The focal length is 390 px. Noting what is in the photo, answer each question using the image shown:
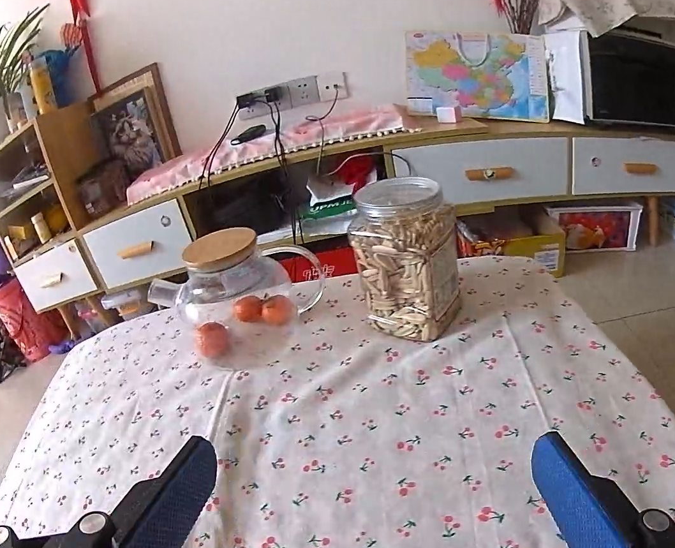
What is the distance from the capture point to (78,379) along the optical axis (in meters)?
0.48

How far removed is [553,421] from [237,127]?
1.16 m

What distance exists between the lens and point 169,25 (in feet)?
3.27

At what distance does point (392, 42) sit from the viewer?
102.8 centimetres

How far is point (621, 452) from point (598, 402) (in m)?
0.06

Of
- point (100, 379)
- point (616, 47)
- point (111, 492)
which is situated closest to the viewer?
point (111, 492)

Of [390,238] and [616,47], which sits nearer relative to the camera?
[390,238]

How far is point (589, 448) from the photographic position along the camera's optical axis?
0.767 feet

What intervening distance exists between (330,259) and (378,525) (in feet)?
2.84

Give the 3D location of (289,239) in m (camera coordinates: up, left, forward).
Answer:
(0.093, 0.127, 1.045)

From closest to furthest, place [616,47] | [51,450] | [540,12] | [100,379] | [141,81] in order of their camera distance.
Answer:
1. [51,450]
2. [100,379]
3. [616,47]
4. [540,12]
5. [141,81]

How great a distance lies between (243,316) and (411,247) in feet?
0.76

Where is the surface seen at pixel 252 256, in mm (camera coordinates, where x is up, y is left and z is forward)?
(19, 88, 403)

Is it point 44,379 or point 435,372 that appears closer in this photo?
point 435,372

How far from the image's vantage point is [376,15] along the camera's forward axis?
3.250 ft

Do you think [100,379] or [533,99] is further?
[533,99]

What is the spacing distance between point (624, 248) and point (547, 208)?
321 millimetres

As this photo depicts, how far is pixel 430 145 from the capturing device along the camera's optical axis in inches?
35.71

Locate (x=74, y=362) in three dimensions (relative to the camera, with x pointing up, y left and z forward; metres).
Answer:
(-0.127, 0.442, 0.538)

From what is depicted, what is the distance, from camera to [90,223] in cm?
102.9

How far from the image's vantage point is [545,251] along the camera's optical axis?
0.94 m

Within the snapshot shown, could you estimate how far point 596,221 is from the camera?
996 mm

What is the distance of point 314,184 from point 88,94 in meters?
0.90
